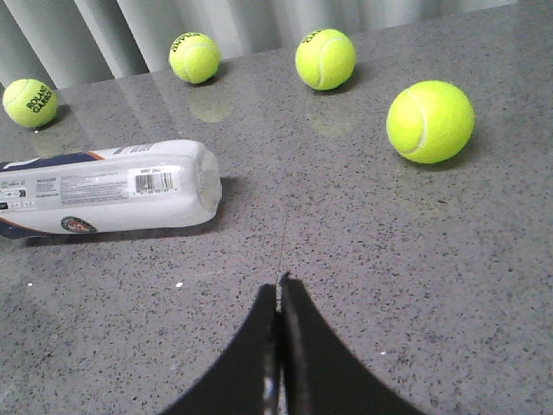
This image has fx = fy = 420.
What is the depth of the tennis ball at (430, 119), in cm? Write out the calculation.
Physical size: about 6.5 cm
Opposite edges: (430, 80), (430, 162)
Size in pixels = 162 - 80 = 82 px
Depth = focal length * physical size / size in pixels = 420 * 6.5 / 82 = 33.3 cm
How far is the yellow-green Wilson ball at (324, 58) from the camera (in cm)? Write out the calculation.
Physical size: about 6.5 cm
Opposite edges: (304, 38), (346, 79)
Size in pixels = sqrt((346 - 304)^2 + (79 - 38)^2) = 59 px
Depth = focal length * physical size / size in pixels = 420 * 6.5 / 59 = 46.3 cm
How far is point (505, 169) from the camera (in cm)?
33.7
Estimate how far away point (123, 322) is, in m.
0.314
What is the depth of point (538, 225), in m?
0.292
